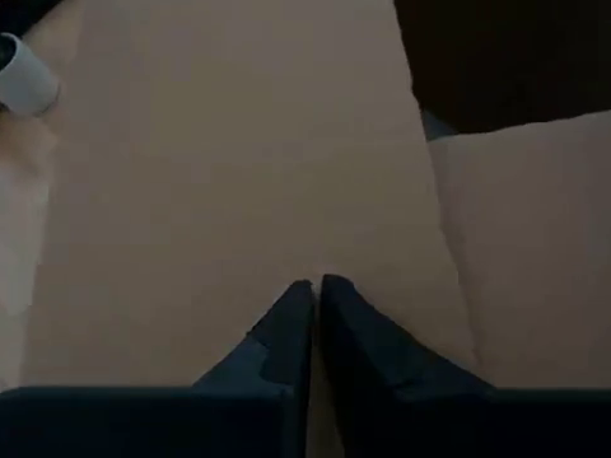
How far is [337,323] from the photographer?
0.085 meters

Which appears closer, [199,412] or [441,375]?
[199,412]

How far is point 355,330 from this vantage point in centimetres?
7.7

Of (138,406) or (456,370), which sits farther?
(456,370)

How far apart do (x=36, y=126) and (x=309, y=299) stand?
1.929ft

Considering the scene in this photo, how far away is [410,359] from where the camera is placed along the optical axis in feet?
0.221

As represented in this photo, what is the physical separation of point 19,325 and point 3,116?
1.036ft

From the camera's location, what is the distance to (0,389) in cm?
39.1

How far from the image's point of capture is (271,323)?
0.260 feet

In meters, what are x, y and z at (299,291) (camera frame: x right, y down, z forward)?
(-0.002, 0.015, 0.098)

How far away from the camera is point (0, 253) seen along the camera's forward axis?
45.8 centimetres

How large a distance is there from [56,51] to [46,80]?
85mm

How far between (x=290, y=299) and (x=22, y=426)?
0.207ft

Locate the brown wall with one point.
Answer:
[236,191]

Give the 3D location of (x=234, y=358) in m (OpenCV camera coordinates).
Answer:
(-0.011, 0.021, 0.065)

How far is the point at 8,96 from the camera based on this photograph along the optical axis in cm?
50.1

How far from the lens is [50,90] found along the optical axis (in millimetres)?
534
